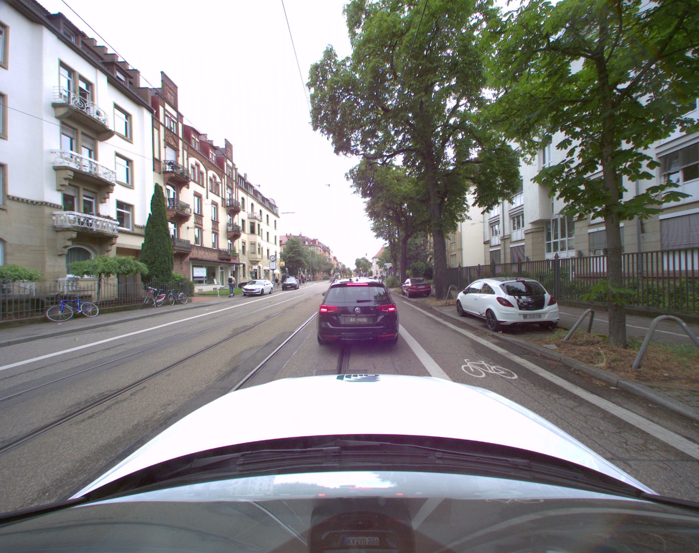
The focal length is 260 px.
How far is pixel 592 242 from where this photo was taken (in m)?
16.2

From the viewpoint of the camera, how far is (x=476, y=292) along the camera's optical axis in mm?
8502

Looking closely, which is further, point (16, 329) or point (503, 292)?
point (16, 329)

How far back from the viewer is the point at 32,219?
1411cm

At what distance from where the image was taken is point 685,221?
11595mm

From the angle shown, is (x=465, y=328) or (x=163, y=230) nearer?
(x=465, y=328)

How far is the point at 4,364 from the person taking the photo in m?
5.11

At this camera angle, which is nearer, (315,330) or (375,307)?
(375,307)

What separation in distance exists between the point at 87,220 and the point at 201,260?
40.6 feet

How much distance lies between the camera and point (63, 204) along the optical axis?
50.3ft

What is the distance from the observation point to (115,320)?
33.3 ft

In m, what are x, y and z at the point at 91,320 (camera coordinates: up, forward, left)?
(-1.73, 10.00, 10.08)

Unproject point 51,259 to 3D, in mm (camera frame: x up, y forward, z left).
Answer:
(880, 14600, 16919)

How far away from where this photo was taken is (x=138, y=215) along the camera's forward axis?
21049 mm

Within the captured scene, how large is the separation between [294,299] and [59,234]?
542 inches

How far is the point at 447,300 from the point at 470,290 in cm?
388

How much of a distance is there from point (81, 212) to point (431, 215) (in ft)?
69.7

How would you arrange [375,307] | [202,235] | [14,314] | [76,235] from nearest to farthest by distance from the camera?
[375,307] < [14,314] < [76,235] < [202,235]

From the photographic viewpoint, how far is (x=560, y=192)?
5147 mm

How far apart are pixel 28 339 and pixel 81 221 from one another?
12900 millimetres

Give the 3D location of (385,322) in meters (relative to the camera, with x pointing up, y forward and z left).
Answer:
(-0.92, 5.09, -0.60)

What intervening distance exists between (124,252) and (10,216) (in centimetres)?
724

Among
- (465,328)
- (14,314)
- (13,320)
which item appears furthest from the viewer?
(14,314)
